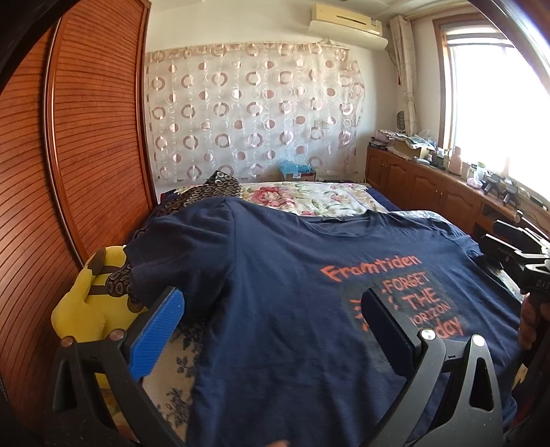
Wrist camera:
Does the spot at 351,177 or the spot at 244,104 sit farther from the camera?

the spot at 351,177

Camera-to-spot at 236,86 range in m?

1.64 meters

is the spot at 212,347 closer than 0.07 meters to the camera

no

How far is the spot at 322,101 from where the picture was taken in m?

1.79 meters

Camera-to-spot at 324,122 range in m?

1.91 meters

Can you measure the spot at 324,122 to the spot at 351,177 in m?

0.70 meters

